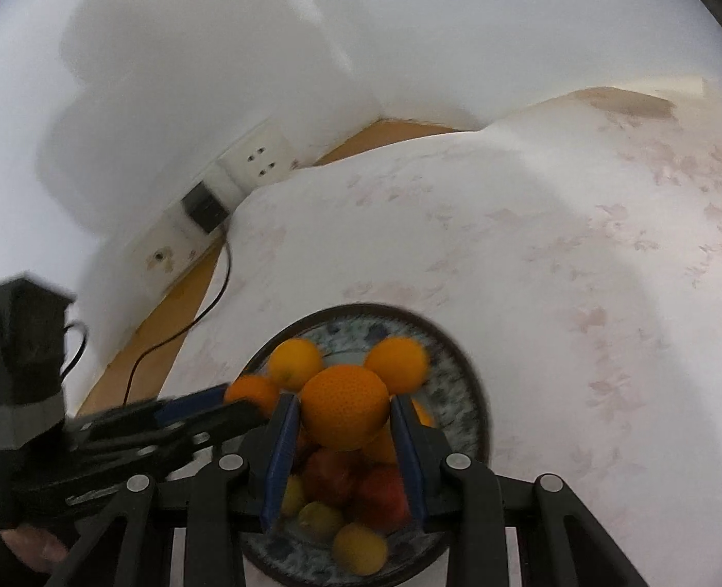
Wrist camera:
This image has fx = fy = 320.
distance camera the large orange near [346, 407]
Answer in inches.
4.3in, roughly.
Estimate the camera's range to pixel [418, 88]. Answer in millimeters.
Roughly 329mm from the viewpoint.
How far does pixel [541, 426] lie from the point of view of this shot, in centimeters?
Looks like 13.1cm.
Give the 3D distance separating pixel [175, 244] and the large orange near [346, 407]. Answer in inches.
14.8in or so.
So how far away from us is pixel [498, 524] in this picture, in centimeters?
About 5.1cm.
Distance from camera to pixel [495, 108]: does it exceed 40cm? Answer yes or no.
No.
